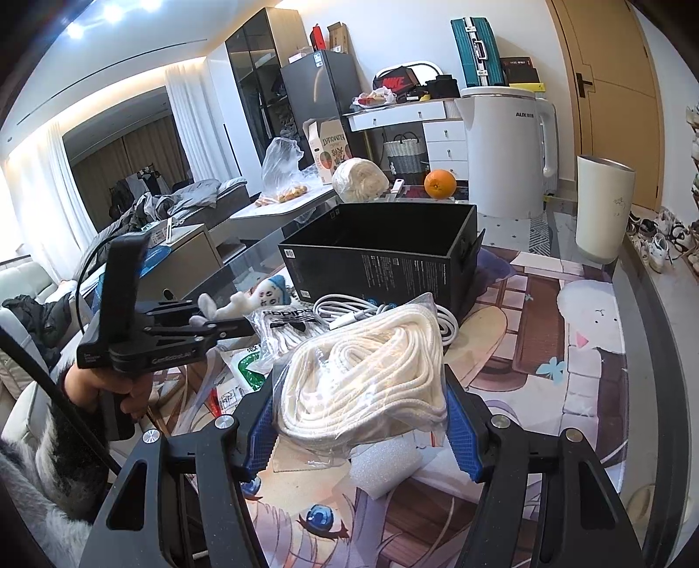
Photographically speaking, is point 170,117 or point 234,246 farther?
point 170,117

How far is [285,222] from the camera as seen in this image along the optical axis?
1.048 m

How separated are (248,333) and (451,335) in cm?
17.7

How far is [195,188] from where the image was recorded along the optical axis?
1756mm

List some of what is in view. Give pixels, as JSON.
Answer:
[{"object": "bagged rope", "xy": [362, 372]}]

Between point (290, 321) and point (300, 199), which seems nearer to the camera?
point (290, 321)

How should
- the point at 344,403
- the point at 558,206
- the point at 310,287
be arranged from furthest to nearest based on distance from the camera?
the point at 558,206 > the point at 310,287 > the point at 344,403

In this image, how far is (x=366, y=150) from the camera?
7.154 feet

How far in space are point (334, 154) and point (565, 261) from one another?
1220 mm

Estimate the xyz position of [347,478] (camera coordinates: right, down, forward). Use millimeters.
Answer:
(-10, 108, 140)

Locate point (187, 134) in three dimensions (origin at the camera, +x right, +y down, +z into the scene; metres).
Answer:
(-2.246, -2.162, 2.378)

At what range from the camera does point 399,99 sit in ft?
5.395

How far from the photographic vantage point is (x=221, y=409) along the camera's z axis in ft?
0.564

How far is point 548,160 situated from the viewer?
0.360 meters

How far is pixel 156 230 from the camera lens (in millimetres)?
699

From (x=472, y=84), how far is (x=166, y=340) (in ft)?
6.775

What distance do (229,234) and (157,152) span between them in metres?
3.639

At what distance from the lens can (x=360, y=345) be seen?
10.7 cm
